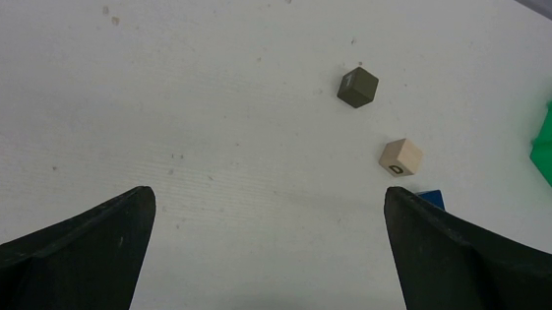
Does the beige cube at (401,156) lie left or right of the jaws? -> right
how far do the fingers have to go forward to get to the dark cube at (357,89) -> 23.6 centimeters
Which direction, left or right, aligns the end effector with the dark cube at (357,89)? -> right
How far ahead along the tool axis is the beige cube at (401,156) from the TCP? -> 18.9 centimeters
